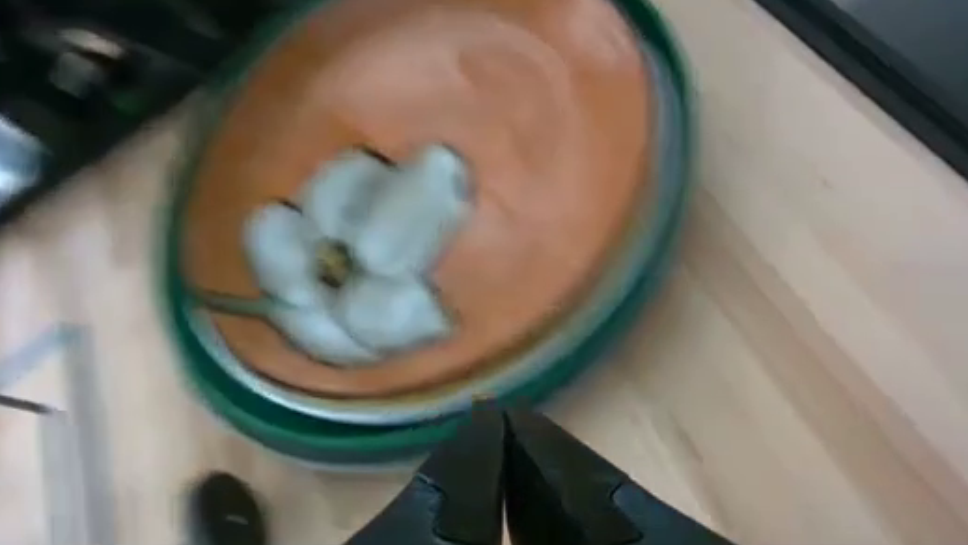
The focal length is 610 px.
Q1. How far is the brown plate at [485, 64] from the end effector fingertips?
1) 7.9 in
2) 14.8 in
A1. 1)

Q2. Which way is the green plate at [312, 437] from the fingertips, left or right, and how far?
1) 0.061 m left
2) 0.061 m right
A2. 1)

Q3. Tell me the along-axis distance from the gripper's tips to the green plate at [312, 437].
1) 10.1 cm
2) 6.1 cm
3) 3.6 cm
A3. 1)

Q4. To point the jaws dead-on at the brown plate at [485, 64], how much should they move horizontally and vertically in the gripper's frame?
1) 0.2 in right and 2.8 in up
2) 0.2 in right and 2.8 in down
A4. 1)

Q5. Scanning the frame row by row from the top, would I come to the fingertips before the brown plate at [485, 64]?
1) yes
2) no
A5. 2)

